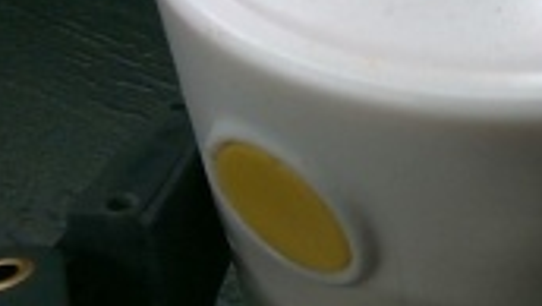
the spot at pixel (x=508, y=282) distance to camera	62 mm
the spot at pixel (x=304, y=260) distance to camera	70 mm
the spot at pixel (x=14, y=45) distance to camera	406 mm
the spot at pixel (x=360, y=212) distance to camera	60 mm
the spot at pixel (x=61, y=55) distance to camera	396 mm
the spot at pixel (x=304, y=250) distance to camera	69 mm
